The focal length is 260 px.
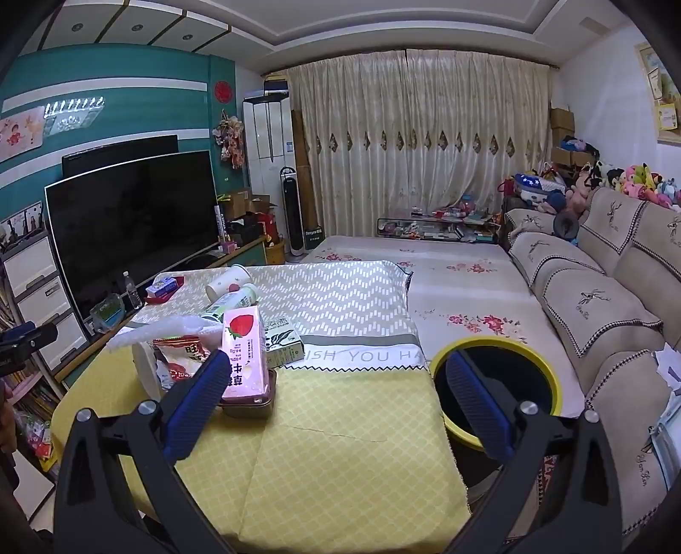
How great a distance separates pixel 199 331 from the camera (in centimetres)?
28.0

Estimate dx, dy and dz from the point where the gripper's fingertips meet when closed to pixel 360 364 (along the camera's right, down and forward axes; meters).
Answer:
(0.029, 0.076, 0.207)

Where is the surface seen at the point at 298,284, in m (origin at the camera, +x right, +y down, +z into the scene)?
(-0.085, 0.011, 0.553)

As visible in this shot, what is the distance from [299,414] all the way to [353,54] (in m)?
3.23

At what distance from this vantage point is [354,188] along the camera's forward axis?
111.40 inches

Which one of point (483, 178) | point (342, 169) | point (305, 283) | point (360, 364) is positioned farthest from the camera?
point (342, 169)

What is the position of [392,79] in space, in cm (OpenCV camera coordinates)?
(57.4, -212.6, 213.8)

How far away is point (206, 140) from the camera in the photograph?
6.628 feet

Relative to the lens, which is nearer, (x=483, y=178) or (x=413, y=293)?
(x=413, y=293)

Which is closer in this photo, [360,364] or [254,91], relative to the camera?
[360,364]

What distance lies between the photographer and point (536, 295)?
1.27m

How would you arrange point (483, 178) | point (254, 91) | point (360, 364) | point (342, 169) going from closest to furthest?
point (360, 364) → point (254, 91) → point (483, 178) → point (342, 169)

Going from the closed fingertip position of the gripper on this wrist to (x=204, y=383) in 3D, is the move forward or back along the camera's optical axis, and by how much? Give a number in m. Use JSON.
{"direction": "back", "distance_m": 0.047}

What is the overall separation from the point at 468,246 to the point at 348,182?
4.850 ft

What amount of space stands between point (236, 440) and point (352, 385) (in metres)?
0.15

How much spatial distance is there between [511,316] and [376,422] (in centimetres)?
129.2

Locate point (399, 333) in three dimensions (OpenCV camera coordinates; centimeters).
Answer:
(9.3, 8.1, 38.2)

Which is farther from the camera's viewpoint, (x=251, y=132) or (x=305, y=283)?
(x=251, y=132)

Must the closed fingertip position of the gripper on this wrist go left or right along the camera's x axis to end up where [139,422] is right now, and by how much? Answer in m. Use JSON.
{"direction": "left", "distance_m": 0.061}

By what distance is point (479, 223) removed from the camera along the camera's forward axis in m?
2.26

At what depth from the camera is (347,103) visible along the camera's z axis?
241.2 cm

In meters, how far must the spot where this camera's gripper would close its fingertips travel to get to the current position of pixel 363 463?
0.16

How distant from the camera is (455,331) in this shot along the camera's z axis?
1.15m

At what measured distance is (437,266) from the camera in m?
1.85

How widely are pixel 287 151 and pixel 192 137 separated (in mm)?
1006

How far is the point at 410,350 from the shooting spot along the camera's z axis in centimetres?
34.7

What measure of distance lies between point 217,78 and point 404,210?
2519 millimetres
